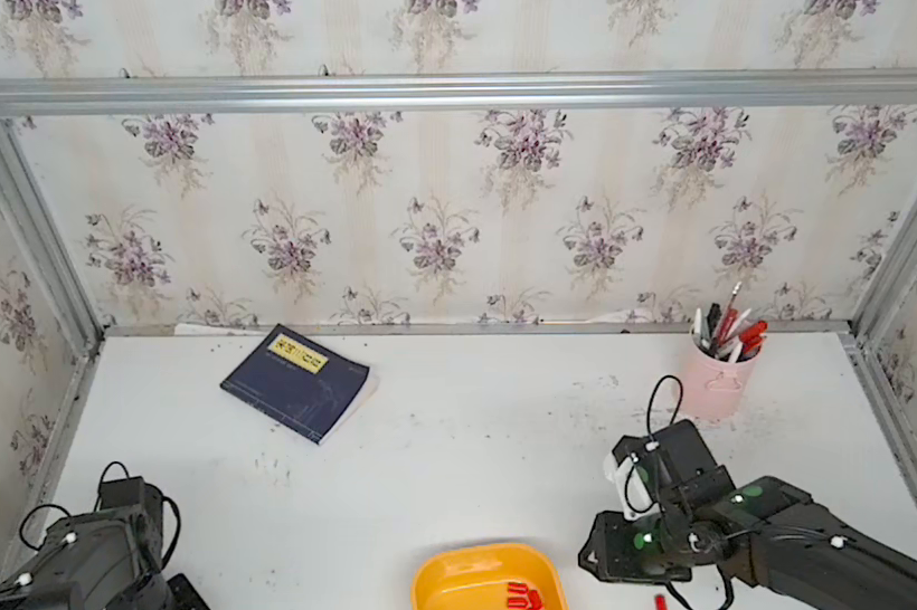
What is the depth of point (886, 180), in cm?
108.4
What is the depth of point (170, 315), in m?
1.243
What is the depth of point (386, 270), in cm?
119.3
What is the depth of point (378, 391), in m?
1.158
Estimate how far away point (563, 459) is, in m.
1.085
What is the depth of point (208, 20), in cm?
92.2
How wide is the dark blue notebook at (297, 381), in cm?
12.8
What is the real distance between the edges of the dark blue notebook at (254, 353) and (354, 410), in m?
0.182
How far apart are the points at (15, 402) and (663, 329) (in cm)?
93.5
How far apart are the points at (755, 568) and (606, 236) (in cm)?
66.0
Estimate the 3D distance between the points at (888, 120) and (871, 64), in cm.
8.6
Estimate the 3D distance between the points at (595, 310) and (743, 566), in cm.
68.1
